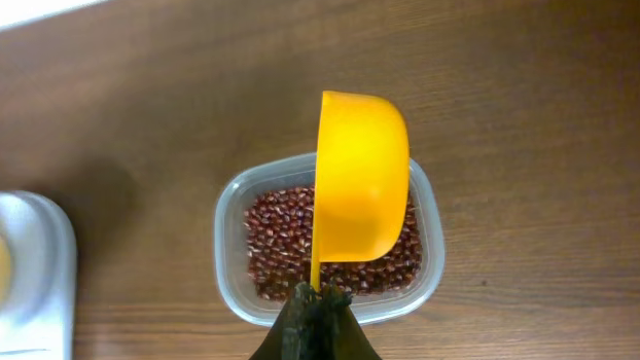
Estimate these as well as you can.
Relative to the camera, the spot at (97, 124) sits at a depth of 39.3cm.
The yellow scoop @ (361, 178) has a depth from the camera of 9.9cm.
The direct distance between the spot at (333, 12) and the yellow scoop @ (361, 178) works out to 31.7cm.
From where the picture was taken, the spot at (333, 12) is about 36.0cm away.
